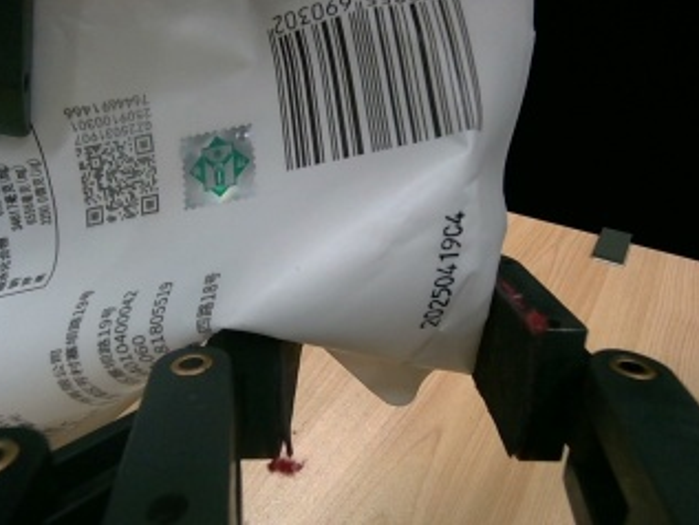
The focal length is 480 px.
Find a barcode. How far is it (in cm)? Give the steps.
Location: (378, 91)
Edge pixels: (279, 95), (474, 56)
Apparent size = sqrt((474 - 279)^2 + (95 - 56)^2) = 199 px
True size ≈ 2.8 cm
Distance from the camera = focal length * true size / apparent size = 480 * 2.8 / 199 = 6.8 cm
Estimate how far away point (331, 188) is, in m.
0.07
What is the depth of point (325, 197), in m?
0.07
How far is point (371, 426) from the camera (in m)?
0.22
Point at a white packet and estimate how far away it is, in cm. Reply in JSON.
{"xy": [245, 186], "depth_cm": 7.3}
